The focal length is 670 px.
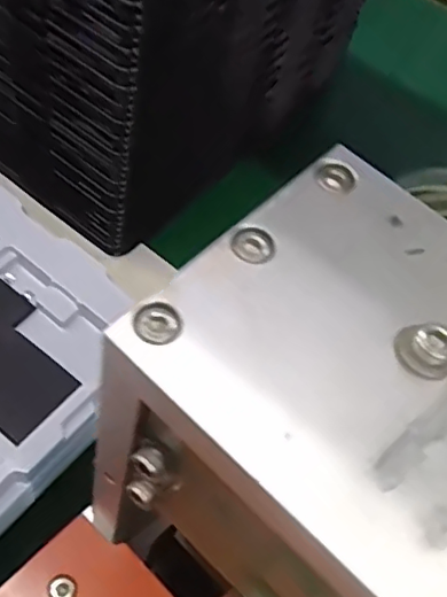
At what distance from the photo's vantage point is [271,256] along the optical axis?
14.8 cm

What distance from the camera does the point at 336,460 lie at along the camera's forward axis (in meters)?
0.126

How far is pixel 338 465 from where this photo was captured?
0.411 feet

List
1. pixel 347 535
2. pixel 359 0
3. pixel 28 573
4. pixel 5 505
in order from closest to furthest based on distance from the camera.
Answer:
pixel 347 535 → pixel 28 573 → pixel 5 505 → pixel 359 0

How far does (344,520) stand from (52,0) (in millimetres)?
293

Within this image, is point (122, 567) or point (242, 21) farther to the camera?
point (242, 21)

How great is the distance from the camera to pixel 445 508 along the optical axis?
0.125 meters

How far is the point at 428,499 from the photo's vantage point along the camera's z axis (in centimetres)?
12.5

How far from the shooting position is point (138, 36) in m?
0.310

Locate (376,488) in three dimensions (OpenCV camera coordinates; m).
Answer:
(0.027, 0.034, 0.125)

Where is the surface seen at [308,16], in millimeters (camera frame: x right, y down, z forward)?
(54, -186, 461)

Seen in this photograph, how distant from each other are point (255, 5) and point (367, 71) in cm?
21.2

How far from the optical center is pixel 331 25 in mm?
501

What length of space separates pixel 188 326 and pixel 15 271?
0.277 meters

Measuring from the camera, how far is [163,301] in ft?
0.452

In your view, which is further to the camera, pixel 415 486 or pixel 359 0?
pixel 359 0

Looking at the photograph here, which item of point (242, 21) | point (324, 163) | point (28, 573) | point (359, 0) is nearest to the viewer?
point (324, 163)

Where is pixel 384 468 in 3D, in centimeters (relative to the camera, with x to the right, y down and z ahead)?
(2.9, 3.1, 12.7)

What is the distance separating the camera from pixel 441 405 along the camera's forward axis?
136mm

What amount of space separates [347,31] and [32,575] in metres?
0.456

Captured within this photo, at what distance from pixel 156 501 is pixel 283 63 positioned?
374 millimetres

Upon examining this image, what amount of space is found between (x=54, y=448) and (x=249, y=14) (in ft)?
0.862

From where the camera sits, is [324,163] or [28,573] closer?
[324,163]
